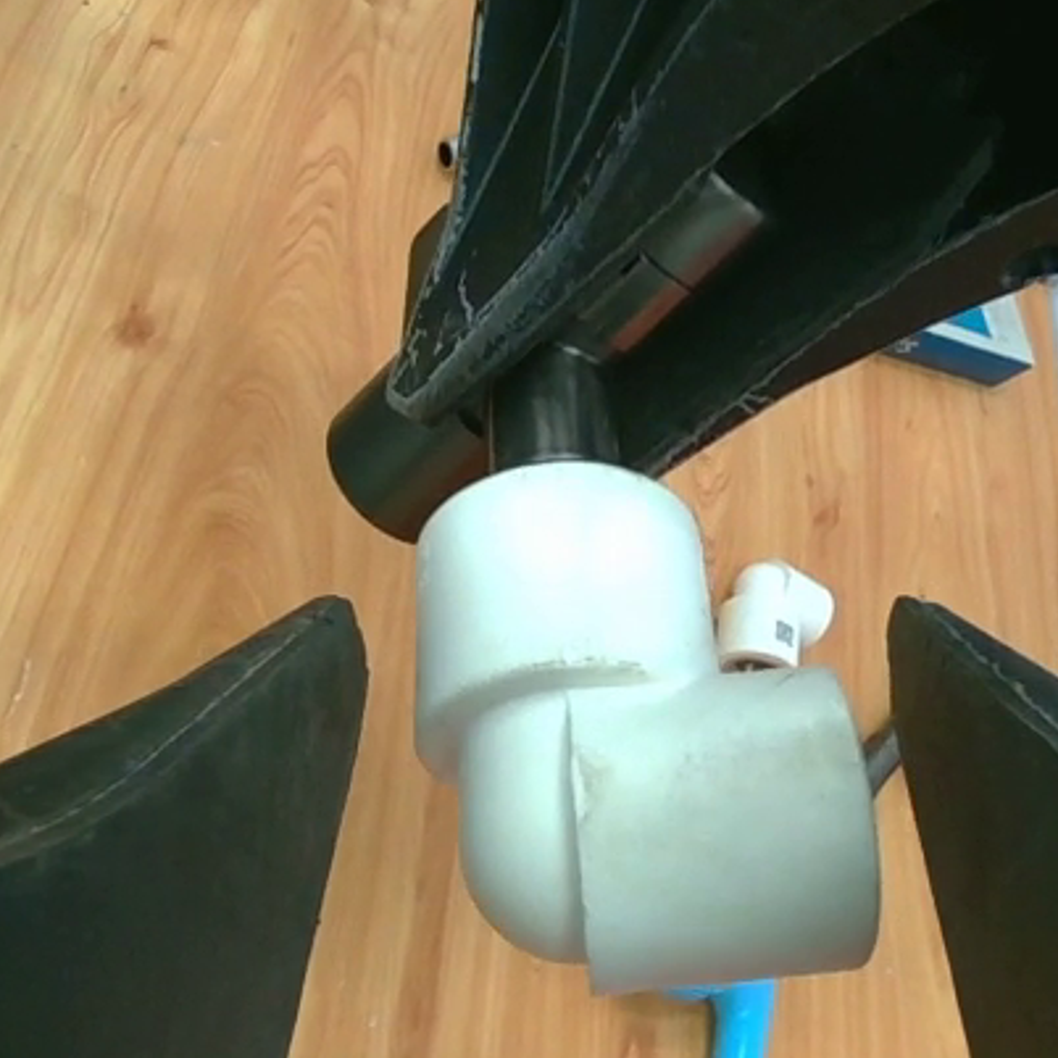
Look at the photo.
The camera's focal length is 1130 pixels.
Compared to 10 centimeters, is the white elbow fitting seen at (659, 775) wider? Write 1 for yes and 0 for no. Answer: 0
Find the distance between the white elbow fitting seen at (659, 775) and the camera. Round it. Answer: 11 centimeters
